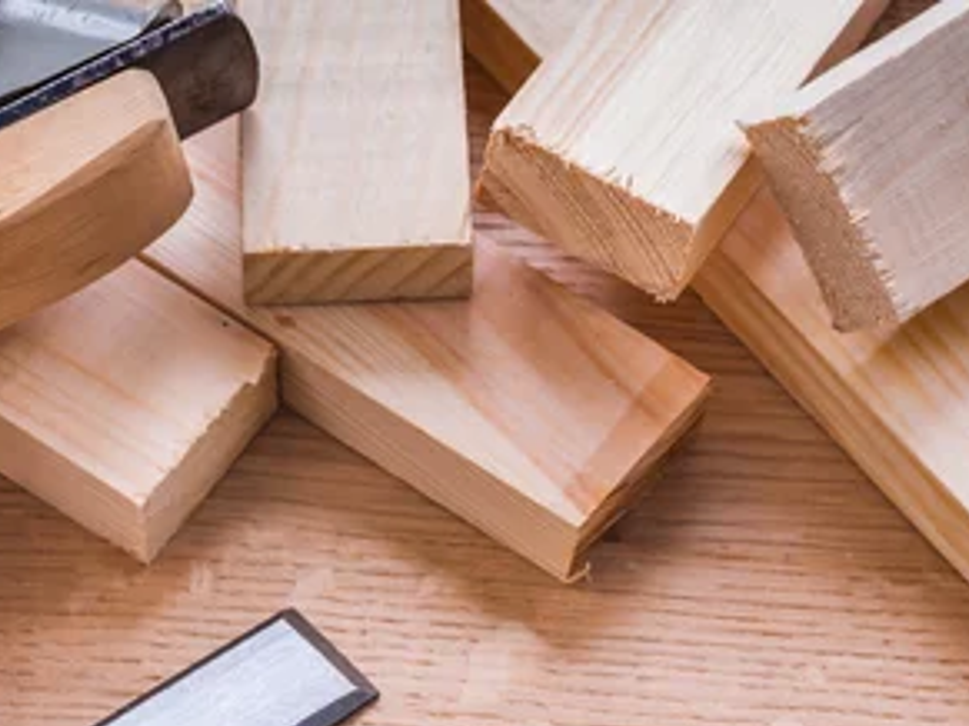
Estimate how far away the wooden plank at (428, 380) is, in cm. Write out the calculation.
Opposite edges: (188, 154), (665, 458)
Actual span ~ 11.7 cm
Span in pixels = sqrt((665 - 188)**2 + (458 - 154)**2) = 566 px
Focal length ~ 3510 px
Distance from the camera = focal length * actual span / span in pixels = 3510 * 11.7 / 566 = 72.6 cm
